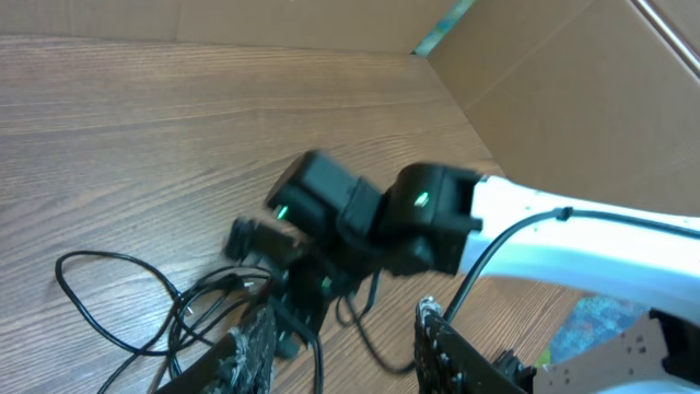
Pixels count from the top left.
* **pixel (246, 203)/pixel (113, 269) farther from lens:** Pixel (246, 203).
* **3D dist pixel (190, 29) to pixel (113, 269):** 424 millimetres.
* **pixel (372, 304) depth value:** 544 millimetres.
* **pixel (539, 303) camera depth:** 796 millimetres.
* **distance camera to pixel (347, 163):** 688 millimetres.
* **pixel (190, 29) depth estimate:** 607 millimetres.
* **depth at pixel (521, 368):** 631 millimetres.
